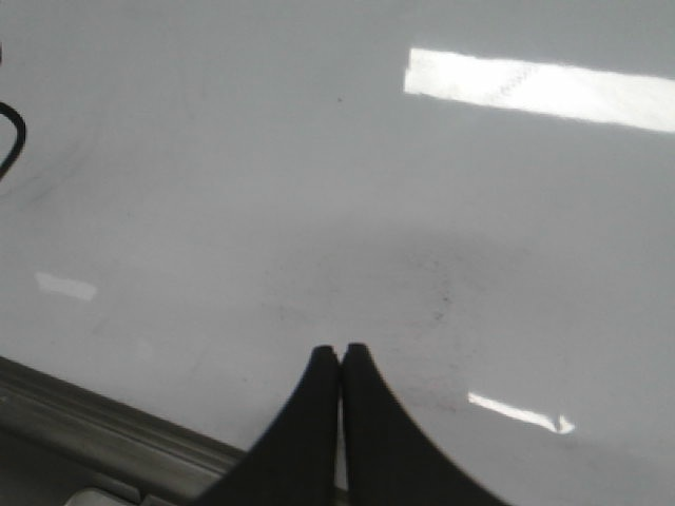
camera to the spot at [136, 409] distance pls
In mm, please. Roughly 166 millimeters.
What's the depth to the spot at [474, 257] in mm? It's roughly 156 millimeters from the lens.
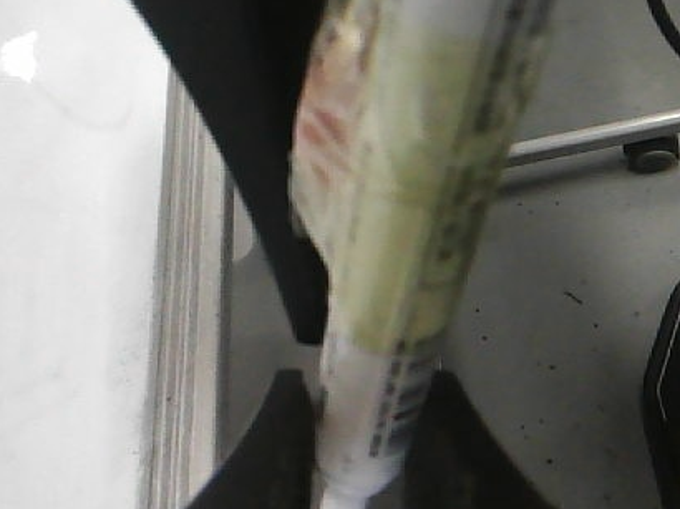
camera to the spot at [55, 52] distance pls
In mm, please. Roughly 228 millimeters.
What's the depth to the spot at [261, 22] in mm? It's roughly 98 millimeters from the lens.
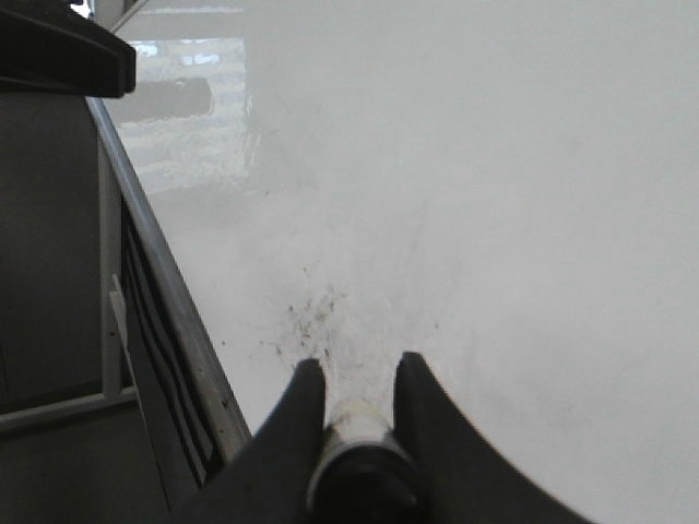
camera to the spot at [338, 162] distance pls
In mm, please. Roughly 379 millimeters.
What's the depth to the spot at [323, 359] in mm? It's roughly 307 millimeters from the lens.
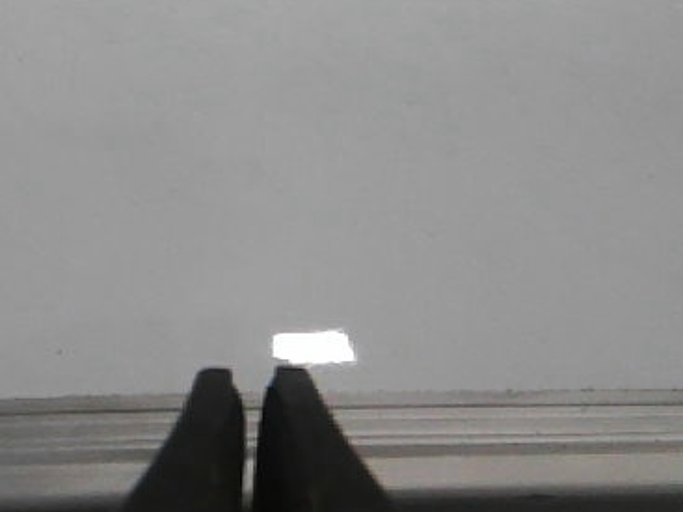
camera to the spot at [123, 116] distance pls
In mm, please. Roughly 172 millimeters.
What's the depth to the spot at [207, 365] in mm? It's roughly 174 millimeters from the lens.
